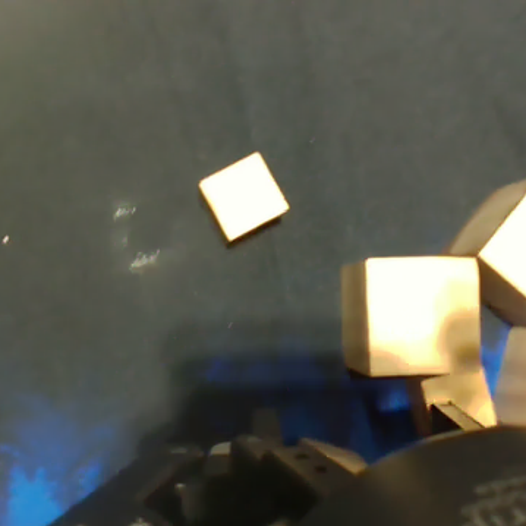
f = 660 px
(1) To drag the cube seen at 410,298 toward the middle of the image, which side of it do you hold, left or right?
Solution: Left.
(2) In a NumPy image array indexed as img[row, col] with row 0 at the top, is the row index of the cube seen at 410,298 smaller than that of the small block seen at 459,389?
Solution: Yes.
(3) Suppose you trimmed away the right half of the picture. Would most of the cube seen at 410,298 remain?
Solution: No.
